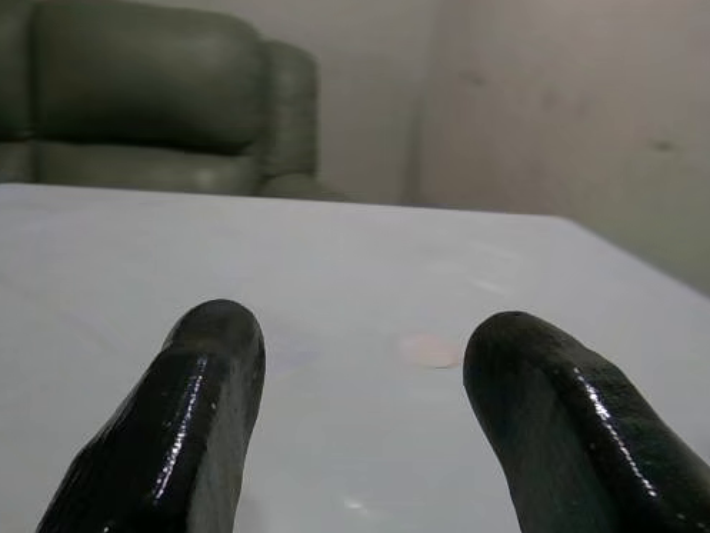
From the camera, how far is the point at column 213, row 407? [centimeters]
The depth at the point at column 213, row 407 is 6.6 centimeters.

Pick the farther one: the point at column 620, row 460 or the point at column 510, row 230.
Of the two, the point at column 620, row 460 and the point at column 510, row 230, the farther is the point at column 510, row 230.

depth of the point at column 93, row 463
[centimeters]
The point at column 93, row 463 lies at roughly 5.9 centimeters from the camera.

Give me the direct distance from the point at column 213, row 407 to the point at column 630, row 476. [centimeters]
A straight line from the point at column 213, row 407 to the point at column 630, row 476 would be 4.6 centimeters long.

Not the pixel distance, the real one: how far is the point at column 646, row 190 from the point at column 620, row 460? [centimeters]
The actual distance between the point at column 646, row 190 and the point at column 620, row 460 is close to 99.7 centimeters.

